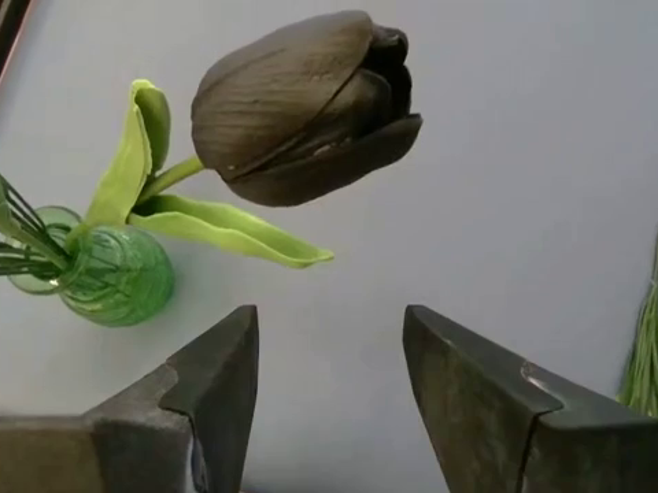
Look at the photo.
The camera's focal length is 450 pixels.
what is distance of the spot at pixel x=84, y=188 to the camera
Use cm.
36 cm
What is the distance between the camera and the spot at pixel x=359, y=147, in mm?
82 mm
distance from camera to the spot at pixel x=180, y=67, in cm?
40 cm
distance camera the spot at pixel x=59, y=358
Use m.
0.33 m
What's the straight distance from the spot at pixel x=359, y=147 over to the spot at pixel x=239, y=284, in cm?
28 cm
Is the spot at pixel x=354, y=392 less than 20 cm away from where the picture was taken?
Nope
